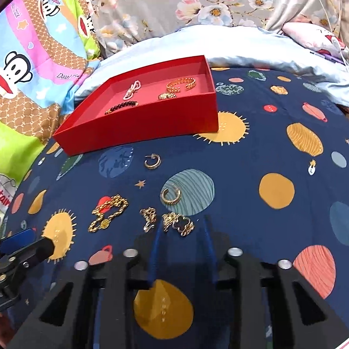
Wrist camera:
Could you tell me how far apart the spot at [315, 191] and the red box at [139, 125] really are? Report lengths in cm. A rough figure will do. Around 20 cm, point to point.
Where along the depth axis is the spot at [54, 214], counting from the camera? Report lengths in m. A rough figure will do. 0.17 m.
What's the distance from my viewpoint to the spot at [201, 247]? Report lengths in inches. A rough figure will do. Around 4 in.
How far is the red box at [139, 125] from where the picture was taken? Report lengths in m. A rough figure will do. That's 0.19 m.
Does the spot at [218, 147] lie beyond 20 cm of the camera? Nope.
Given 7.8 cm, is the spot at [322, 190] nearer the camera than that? Nope.
